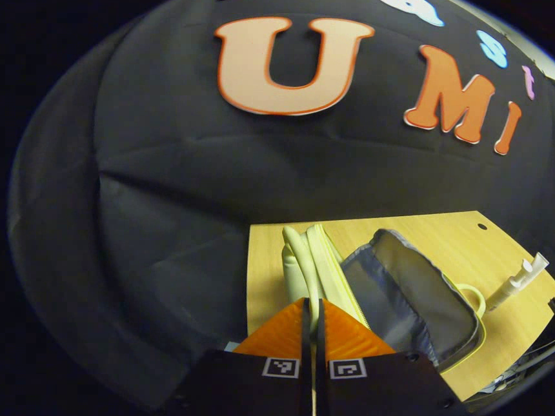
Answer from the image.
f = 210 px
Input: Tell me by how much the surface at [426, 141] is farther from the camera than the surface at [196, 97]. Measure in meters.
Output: 0.08
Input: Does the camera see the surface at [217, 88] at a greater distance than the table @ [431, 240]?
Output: No.
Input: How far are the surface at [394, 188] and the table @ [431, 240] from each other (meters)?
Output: 0.25
